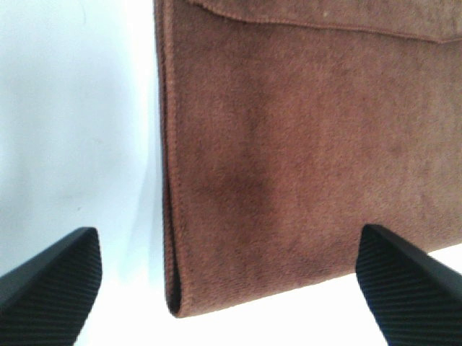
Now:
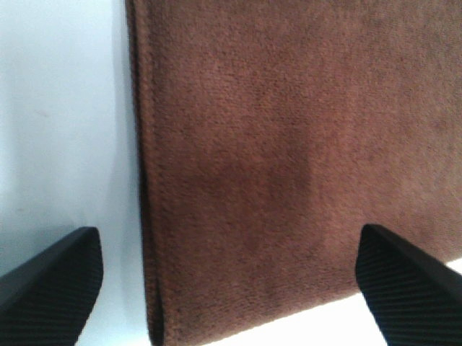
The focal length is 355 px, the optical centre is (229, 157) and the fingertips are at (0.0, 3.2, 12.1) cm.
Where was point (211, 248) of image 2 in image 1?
[214, 240]
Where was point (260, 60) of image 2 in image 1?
[254, 101]
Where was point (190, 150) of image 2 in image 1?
[201, 167]
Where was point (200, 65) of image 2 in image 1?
[209, 105]
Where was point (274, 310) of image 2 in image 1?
[261, 289]
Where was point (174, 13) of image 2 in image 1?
[192, 69]
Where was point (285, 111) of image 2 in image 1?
[272, 138]
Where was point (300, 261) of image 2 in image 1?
[282, 253]
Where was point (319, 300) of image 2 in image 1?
[296, 283]
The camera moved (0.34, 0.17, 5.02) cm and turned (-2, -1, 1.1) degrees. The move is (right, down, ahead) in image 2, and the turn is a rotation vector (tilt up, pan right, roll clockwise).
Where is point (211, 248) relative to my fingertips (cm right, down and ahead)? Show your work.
Same point in image 1: (214, 240)
Lens distortion: small
Without the rotation = (214, 240) rotated by (2, 1, -1.1) degrees = (222, 227)
Parallax in y = 227 - 248 = -21 px
Pixels from centre = 227 - 157 = 70 px
Depth = (focal length × move down - pixels from centre × move ahead) / parallax = (355 × 0.17 - 70 × 5.02) / (-21) = (60.35 - 351.4) / (-21) = -291.05 / (-21) = 13.9 cm
Right of the camera = (x - centre x) × depth / focal length = (211 - 229) × 13.9 / 355 = -0.7 cm
Down from the camera = (y - centre y) × depth / focal length = (248 - 157) × 13.9 / 355 = 3.6 cm
Offset = (right, down, depth) - fingertips = (-0.7, 3.6, 13.9) - (0.0, 3.2, 12.1) = (-0.7, 0.4, 1.8) cm
Would closing now pinch that exact spot? no
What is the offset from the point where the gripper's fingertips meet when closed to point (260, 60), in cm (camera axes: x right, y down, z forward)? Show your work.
Same point in image 1: (254, 101)
Lens distortion: small
Without the rotation = (254, 101) rotated by (2, 1, -1.1) degrees = (259, 88)
Parallax in y = 88 - 60 = 28 px
Pixels from centre = 88 - 157 = -69 px
Depth = (focal length × move down - pixels from centre × move ahead) / parallax = (355 × 0.17 - (-69) × 5.02) / 28 = (60.35 - (-346.38)) / 28 = 406.73 / 28 = 14.5 cm
Right of the camera = (x - centre x) × depth / focal length = (260 - 229) × 14.5 / 355 = 1.3 cm
Down from the camera = (y - centre y) × depth / focal length = (60 - 157) × 14.5 / 355 = -4.0 cm
Offset = (right, down, depth) - fingertips = (1.3, -4.0, 14.5) - (0.0, 3.2, 12.1) = (1.3, -7.2, 2.4) cm
Would closing now pinch that exact spot? no
